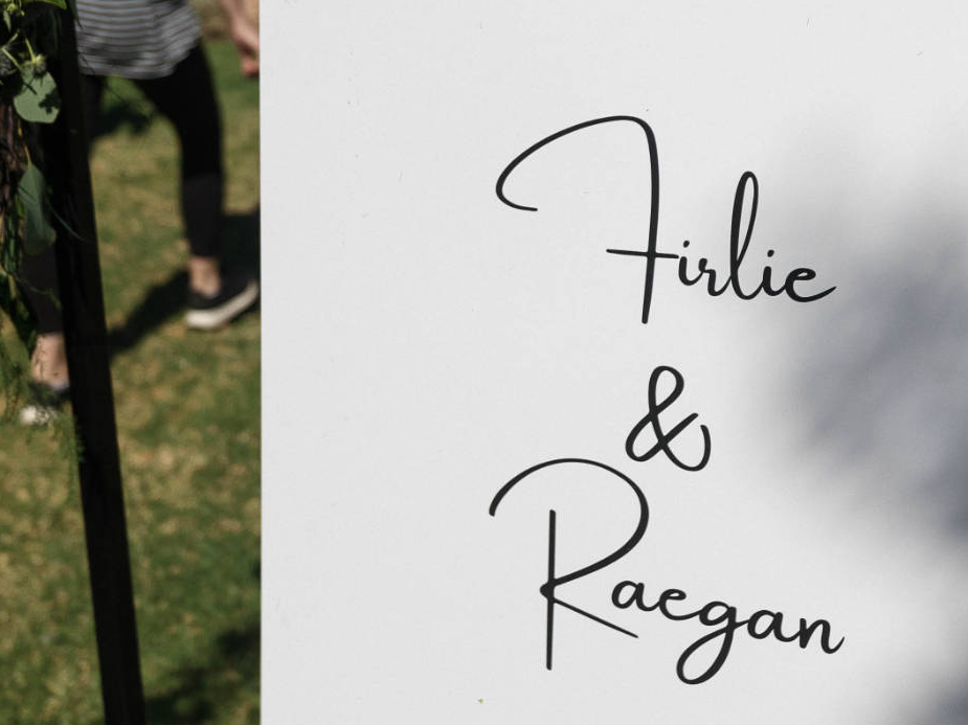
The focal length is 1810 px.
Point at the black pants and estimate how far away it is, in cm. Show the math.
Location: (196, 171)
Endpoints: (43, 334), (214, 83)
Size in pixels = sqrt((214 - 43)**2 + (334 - 83)**2) = 304 px
Real size ~ 54.0 cm
Depth = focal length * real size / size in pixels = 1810 * 54.0 / 304 = 321.5 cm
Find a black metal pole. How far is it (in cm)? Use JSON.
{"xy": [116, 675], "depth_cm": 139.6}
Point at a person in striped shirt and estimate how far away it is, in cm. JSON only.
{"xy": [161, 67], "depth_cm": 300.9}
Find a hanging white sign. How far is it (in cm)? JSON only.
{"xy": [751, 341], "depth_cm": 122.6}
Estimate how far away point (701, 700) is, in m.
1.27
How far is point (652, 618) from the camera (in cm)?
128.3
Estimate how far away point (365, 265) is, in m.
1.34
